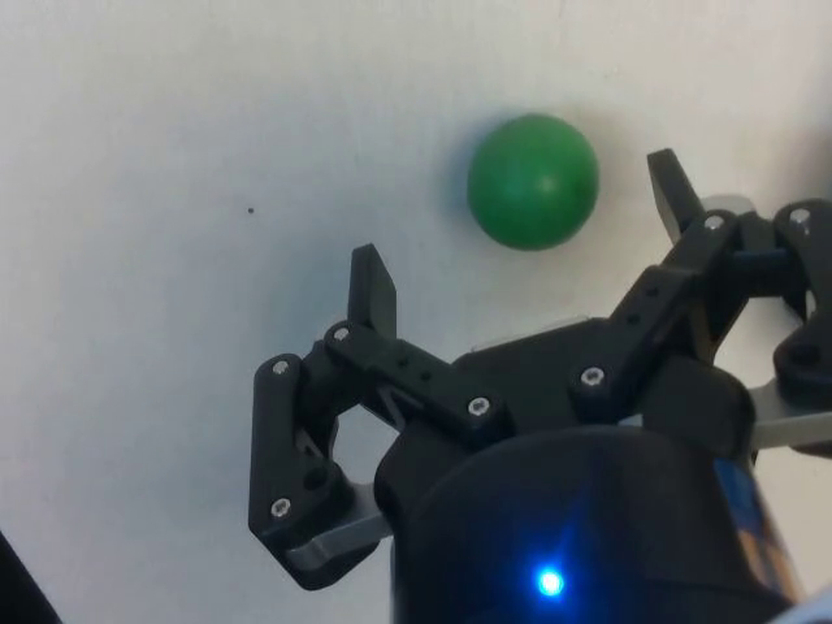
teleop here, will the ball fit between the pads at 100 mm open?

yes

